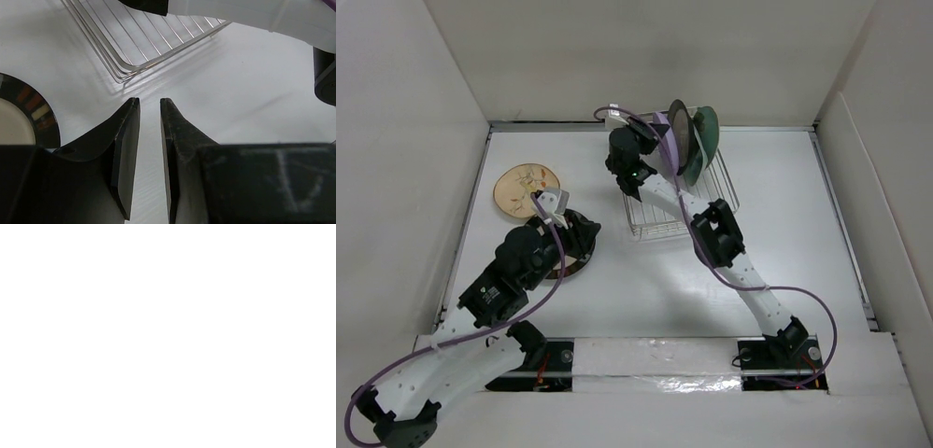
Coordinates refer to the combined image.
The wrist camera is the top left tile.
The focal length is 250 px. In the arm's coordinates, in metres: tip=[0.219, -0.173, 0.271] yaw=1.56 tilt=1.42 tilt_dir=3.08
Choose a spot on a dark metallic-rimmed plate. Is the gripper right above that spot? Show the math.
Dark metallic-rimmed plate: pixel (15, 93)
Going straight down, the gripper lands at: (98, 171)
Error right in the image ~ -0.130 m
Error up in the image ~ 0.095 m
Image right, in the arm's axes = (cos(yaw), sin(yaw)) = (cos(1.56), sin(1.56)) = (0.011, 1.000)
Image up, in the arm's axes = (-sin(yaw), cos(yaw)) = (-1.000, 0.011)
Move = error right * image right + error up * image up = -0.130 * (0.011, 1.000) + 0.095 * (-1.000, 0.011) = (-0.096, -0.129) m
New position = tip + move = (0.219, -0.173) + (-0.096, -0.129) = (0.123, -0.302) m
Distance to move = sqrt((-0.096)**2 + (-0.129)**2) = 0.161 m
Lined up (within 0.02 m)? 0.161 >= 0.02, so no
